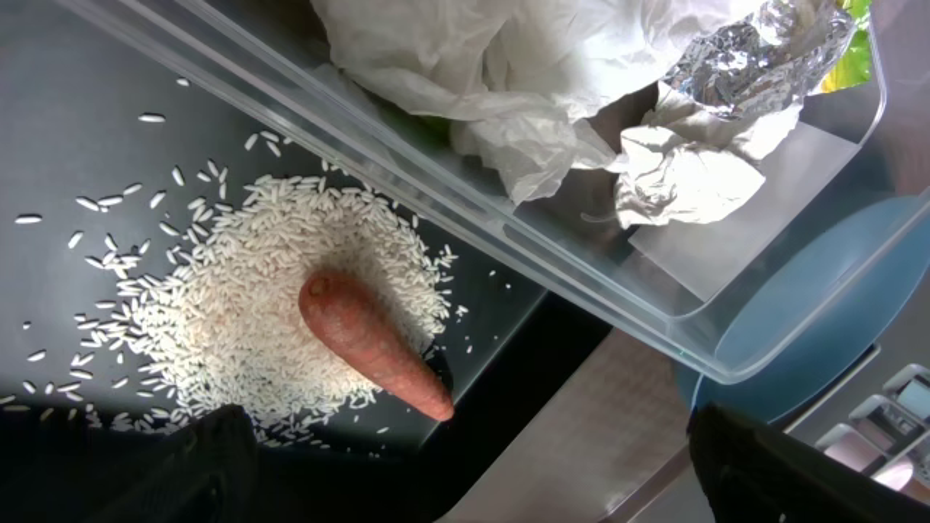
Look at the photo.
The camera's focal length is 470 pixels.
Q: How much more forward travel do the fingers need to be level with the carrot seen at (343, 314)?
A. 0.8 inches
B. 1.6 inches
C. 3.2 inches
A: C
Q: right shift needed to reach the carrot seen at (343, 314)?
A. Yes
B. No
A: B
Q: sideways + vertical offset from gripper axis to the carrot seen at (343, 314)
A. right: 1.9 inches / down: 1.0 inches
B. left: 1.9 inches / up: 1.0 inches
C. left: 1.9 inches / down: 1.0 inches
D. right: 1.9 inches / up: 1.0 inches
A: C
